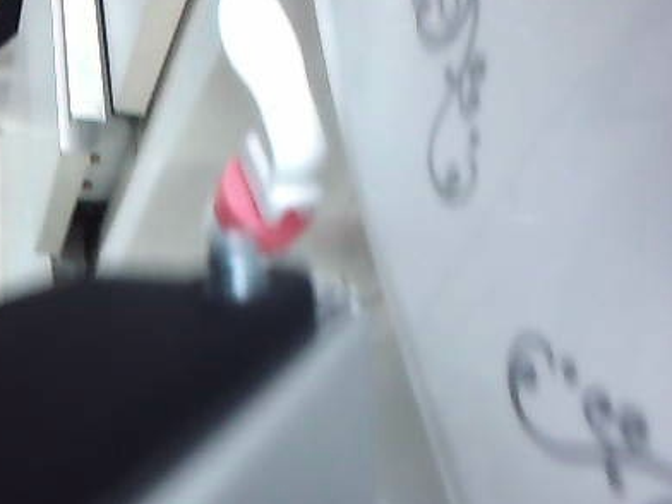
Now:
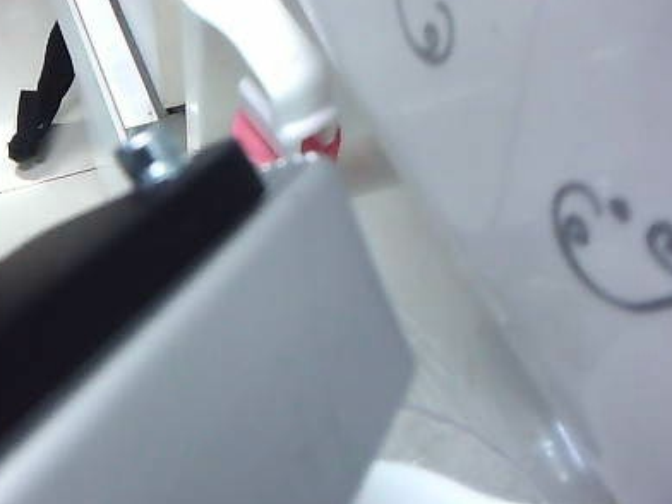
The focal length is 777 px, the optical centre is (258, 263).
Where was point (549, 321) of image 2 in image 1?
[474, 437]
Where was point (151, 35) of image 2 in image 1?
[129, 41]
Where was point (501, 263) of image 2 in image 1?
[448, 377]
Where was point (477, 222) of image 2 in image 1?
[438, 337]
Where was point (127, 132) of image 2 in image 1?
[71, 123]
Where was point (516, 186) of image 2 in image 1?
[486, 322]
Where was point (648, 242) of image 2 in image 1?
[584, 402]
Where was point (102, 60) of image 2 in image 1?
[67, 43]
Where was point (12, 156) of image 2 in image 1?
out of view
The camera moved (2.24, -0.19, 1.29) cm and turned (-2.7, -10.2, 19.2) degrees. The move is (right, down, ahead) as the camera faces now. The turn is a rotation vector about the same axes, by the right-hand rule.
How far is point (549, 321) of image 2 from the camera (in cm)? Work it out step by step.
Match in image 1: (474, 437)
Lens distortion: small
Corrected for the turn = (474, 437) rotated by (2.7, 10.2, -19.2) degrees = (671, 301)
Shift in x = 671 - 549 = 122 px
Pixels from centre = 671 - 258 = 413 px
Depth = (focal length * move right - pixels from centre * move ahead) / shift = (777 * 2.24 - 413 * 1.29) / 122 = (1740.48 - 532.77) / 122 = 1207.71 / 122 = 9.9 cm
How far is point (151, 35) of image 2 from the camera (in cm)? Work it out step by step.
Match in image 1: (129, 41)
Lens distortion: small
Corrected for the turn = (129, 41) rotated by (2.7, 10.2, -19.2) degrees = (194, 39)
Shift in x = 194 - 151 = 43 px
Pixels from centre = 194 - 258 = -64 px
Depth = (focal length * move right - pixels from centre * move ahead) / shift = (777 * 2.24 - (-64) * 1.29) / 43 = (1740.48 - (-82.56)) / 43 = 1823.04 / 43 = 42.4 cm
